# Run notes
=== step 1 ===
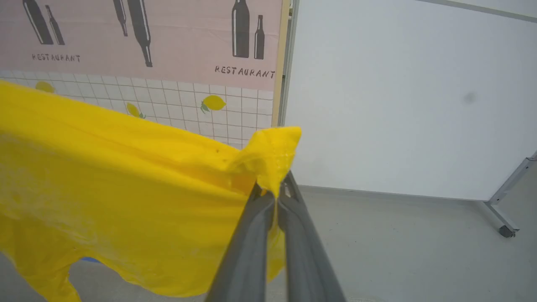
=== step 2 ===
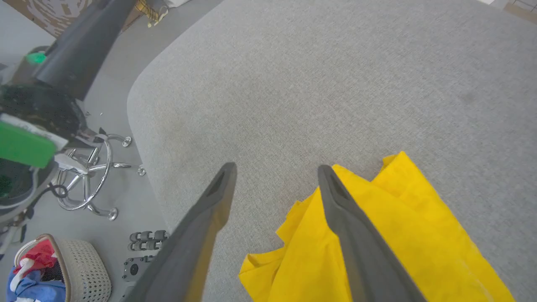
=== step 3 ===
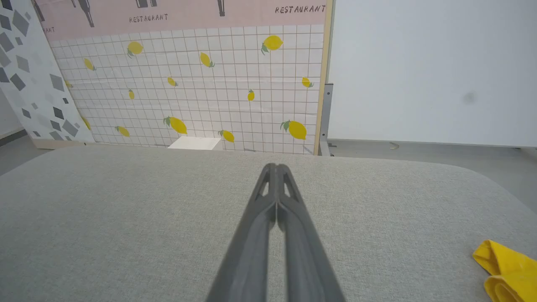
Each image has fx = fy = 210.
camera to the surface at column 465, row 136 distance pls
About 104.2 cm
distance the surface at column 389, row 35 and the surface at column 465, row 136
About 68.2 cm
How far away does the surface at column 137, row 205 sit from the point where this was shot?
About 32.0 cm
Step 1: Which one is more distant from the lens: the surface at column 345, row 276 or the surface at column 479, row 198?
The surface at column 479, row 198
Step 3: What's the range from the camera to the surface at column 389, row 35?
About 88.1 cm
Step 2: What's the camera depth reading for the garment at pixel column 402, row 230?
About 15.2 cm
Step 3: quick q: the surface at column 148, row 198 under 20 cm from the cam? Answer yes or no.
No
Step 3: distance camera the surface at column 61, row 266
About 23.4 cm
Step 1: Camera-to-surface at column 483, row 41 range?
About 67.1 cm
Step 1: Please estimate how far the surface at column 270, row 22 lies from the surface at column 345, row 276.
About 90.5 cm
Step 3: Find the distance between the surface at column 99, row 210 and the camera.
About 31.2 cm
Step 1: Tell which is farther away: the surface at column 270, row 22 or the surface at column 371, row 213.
The surface at column 371, row 213
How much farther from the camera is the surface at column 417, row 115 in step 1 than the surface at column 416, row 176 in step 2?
67.7 cm
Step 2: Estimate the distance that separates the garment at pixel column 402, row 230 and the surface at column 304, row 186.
About 8.9 cm
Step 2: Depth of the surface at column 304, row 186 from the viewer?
About 21.0 cm
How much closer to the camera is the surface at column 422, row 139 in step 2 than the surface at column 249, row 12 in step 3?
57.2 cm
